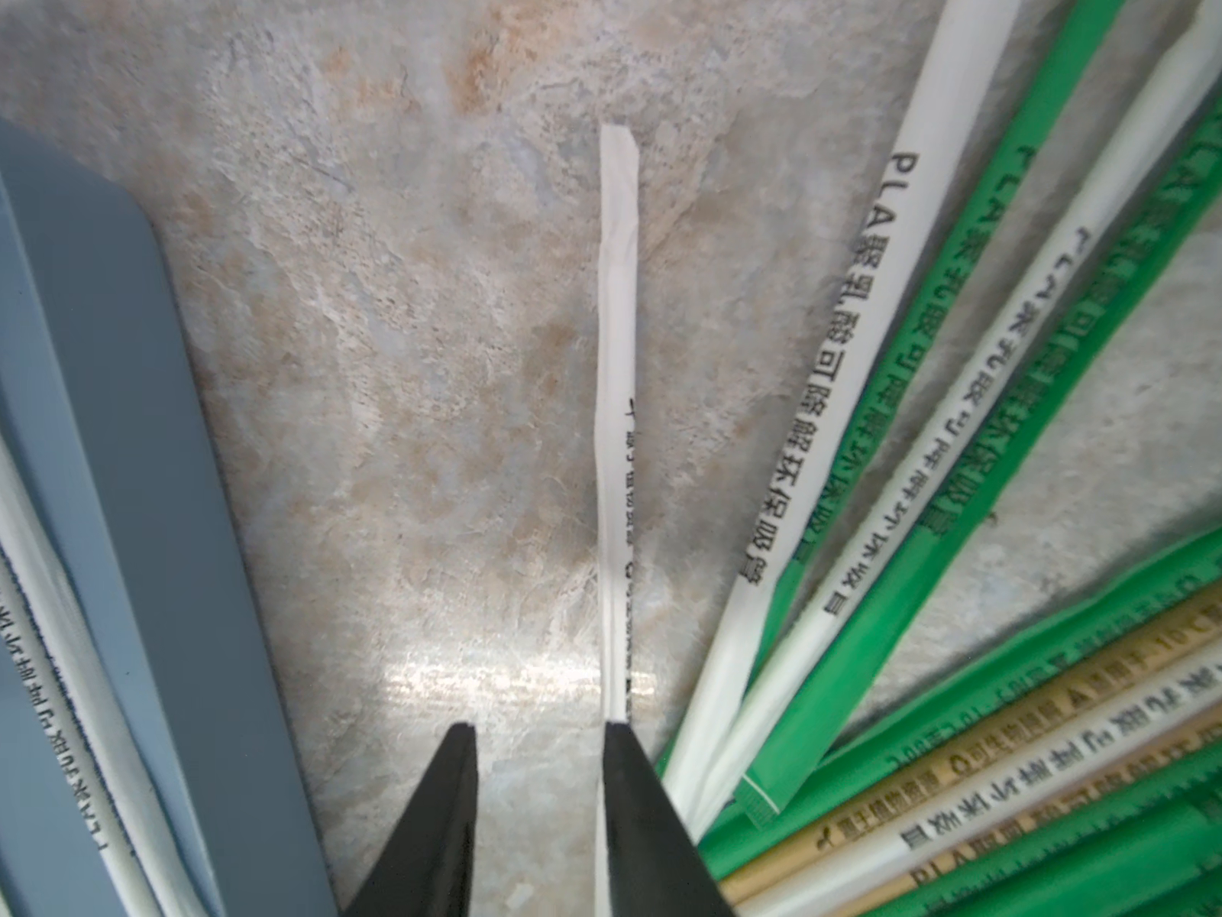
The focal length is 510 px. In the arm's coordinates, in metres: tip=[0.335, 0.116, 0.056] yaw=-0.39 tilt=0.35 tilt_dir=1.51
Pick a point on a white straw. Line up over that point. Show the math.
White straw: pixel (971, 36)
Where the gripper would land: (582, 640)
Error right in the picture ≈ 0.077 m
Error up in the picture ≈ 0.128 m
Picture right, in the arm's axes = (cos(yaw), sin(yaw)) = (cos(-0.39), sin(-0.39)) = (0.925, -0.380)
Picture up, in the arm's axes = (-sin(yaw), cos(yaw)) = (0.380, 0.925)
Move = error right × picture right + error up × picture up = 0.077 × (0.925, -0.380) + 0.128 × (0.380, 0.925) = (0.120, 0.089) m
Target = tip + move = (0.335, 0.116) + (0.120, 0.089) = (0.455, 0.205) m
Length of the move = √(0.120² + 0.089²) = 0.149 m
Lined up before the move (within 0.02 m)? 0.149 ≥ 0.02, so no
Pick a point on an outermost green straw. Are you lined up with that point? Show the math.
Outermost green straw: pixel (941, 275)
Where the gripper would land: (582, 640)
Error right in the picture ≈ 0.076 m
Error up in the picture ≈ 0.085 m
Picture right, in the arm's axes = (cos(yaw), sin(yaw)) = (cos(-0.39), sin(-0.39)) = (0.925, -0.380)
Picture up, in the arm's axes = (-sin(yaw), cos(yaw)) = (0.380, 0.925)
Move = error right × picture right + error up × picture up = 0.076 × (0.925, -0.380) + 0.085 × (0.380, 0.925) = (0.103, 0.050) m
Target = tip + move = (0.335, 0.116) + (0.103, 0.050) = (0.438, 0.166) m
Length of the move = √(0.103² + 0.050²) = 0.114 m
Lined up (within 0.02 m)? 0.114 ≥ 0.02, so no
